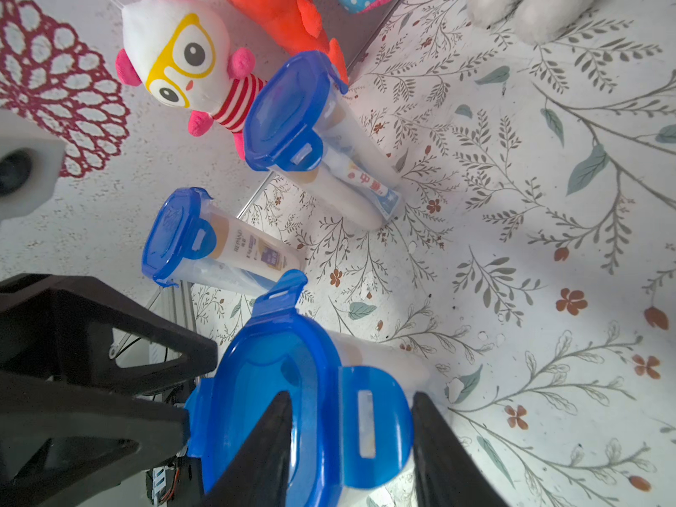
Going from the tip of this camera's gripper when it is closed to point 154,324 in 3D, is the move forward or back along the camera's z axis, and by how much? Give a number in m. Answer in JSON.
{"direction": "forward", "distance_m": 0.054}

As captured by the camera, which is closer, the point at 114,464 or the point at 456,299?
the point at 114,464

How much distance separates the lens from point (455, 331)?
0.223 metres

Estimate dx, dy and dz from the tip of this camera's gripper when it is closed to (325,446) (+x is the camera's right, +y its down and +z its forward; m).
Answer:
(-0.009, 0.012, 0.001)

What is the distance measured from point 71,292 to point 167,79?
0.959 ft

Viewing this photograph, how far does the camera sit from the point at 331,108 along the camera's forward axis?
18.6 cm

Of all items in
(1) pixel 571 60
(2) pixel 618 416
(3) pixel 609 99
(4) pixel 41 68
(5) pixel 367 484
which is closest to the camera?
(5) pixel 367 484

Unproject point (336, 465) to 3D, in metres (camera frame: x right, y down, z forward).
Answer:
(0.000, 0.065, 0.095)

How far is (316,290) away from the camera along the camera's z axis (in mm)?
334

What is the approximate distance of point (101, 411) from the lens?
9.8 cm

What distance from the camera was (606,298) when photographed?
0.565 ft

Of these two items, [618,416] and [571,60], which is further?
[571,60]

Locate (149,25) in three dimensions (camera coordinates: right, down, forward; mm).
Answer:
(-199, -225, 305)

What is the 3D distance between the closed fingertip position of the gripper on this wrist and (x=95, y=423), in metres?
0.084

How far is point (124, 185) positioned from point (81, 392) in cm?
48.9

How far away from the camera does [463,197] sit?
0.831 feet

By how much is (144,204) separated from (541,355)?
596mm

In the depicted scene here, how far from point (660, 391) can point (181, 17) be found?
0.486 meters

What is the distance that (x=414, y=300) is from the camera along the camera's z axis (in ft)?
0.831

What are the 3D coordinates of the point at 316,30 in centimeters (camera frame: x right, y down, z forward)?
(-2.7, -27.1, 36.6)

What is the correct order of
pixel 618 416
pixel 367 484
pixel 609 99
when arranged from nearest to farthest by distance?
pixel 367 484 < pixel 618 416 < pixel 609 99

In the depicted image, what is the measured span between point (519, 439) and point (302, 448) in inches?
6.17

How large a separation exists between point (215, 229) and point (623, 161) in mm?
323

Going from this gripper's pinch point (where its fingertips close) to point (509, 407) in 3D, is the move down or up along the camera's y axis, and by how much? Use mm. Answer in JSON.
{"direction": "down", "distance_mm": 48}

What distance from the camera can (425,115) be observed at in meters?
0.310

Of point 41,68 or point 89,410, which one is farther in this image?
point 41,68

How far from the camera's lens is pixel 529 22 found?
0.781 ft
